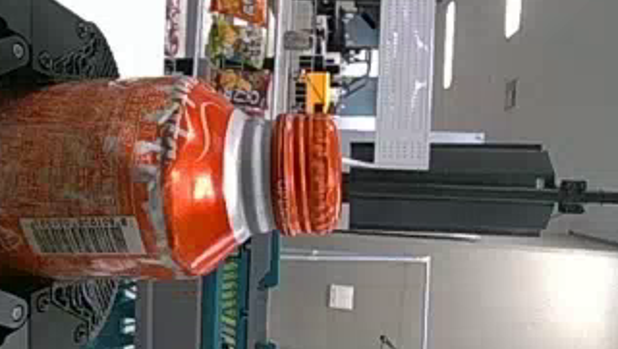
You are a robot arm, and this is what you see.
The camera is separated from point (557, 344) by 86 inches.
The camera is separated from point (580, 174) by 114 inches.
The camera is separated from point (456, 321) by 88 inches.
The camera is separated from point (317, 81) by 311 inches.
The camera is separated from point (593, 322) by 86 inches.
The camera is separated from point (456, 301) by 88 inches.
